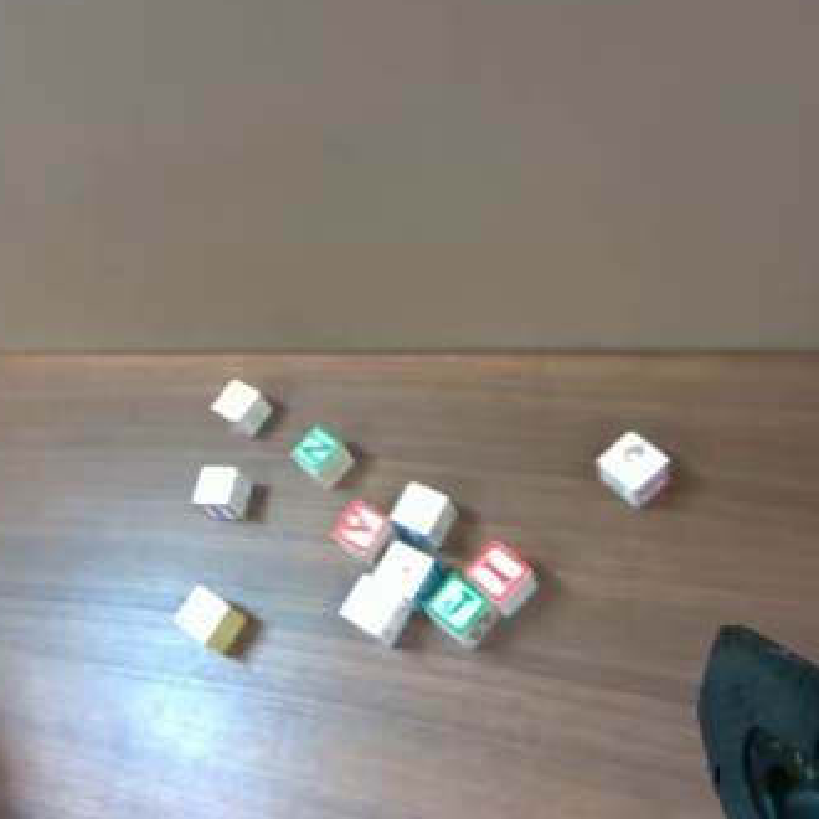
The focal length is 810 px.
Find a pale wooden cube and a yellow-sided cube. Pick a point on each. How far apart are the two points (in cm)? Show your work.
Pale wooden cube: pixel (634, 467), depth ≈ 49.9 cm
Yellow-sided cube: pixel (209, 619), depth ≈ 54.8 cm
Gap across the image ≈ 29.1 cm
Depth gap = 54.8 − 49.9 = 4.9 cm
Straight-line distance = √(gap across the image² + depth gap²) = √(29.1² + 4.9²) = 29.5 cm
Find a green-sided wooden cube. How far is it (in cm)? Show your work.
Position in the image: (462, 611)
Edge pixels: (439, 589), (484, 634)
Size in pixels = √((484 − 439)² + (634 − 589)²) = 64 px
Actual size ≈ 3.9 cm
Distance = focal length × actual size ÷ size in pixels = 810 × 3.9 ÷ 64 = 49.4 cm
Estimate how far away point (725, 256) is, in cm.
48.6
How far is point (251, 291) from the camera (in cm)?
64.0
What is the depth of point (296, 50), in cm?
43.7
